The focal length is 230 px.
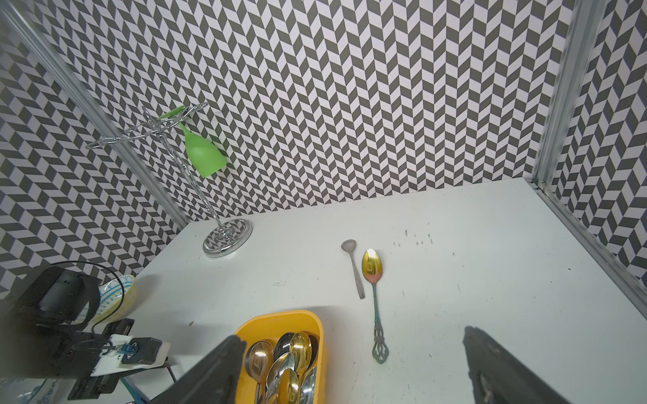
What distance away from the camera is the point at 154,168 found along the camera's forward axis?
0.745m

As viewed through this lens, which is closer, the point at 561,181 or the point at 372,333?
the point at 372,333

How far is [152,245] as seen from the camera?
2.562 feet

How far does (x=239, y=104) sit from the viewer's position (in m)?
0.590

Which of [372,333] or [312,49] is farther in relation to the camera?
[312,49]

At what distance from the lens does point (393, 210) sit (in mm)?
616

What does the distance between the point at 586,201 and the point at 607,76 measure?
22.2 cm

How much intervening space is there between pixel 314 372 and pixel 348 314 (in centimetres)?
10.8

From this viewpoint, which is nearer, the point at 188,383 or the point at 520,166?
the point at 188,383

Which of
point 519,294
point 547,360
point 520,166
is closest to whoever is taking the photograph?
point 547,360

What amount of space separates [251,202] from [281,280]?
363 millimetres

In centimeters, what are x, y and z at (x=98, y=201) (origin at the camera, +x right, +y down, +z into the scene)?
(-70.6, -2.8, 65.5)

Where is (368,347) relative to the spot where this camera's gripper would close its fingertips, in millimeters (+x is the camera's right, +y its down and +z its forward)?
(42, 154, 269)

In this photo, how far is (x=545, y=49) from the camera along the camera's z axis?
454 mm

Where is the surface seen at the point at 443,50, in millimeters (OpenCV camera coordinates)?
(215, -319, 477)

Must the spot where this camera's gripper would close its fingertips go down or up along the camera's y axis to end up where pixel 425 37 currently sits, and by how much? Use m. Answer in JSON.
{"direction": "up", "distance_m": 0.388}

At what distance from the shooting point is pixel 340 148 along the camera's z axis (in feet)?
2.059

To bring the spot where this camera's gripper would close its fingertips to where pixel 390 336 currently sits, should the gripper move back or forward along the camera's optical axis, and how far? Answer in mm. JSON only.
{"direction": "forward", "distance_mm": 275}

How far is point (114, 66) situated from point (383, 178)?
75.1 centimetres

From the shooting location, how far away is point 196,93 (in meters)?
0.588

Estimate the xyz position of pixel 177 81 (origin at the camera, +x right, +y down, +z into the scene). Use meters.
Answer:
(-0.419, -0.311, 0.575)

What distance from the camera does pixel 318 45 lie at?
1.622 feet

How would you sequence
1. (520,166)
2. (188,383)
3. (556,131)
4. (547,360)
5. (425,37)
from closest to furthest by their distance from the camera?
(188,383) → (547,360) → (425,37) → (556,131) → (520,166)

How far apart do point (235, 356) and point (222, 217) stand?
84.0 cm

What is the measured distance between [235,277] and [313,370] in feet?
1.013

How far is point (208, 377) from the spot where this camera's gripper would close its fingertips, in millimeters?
49

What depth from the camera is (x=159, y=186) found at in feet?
2.554
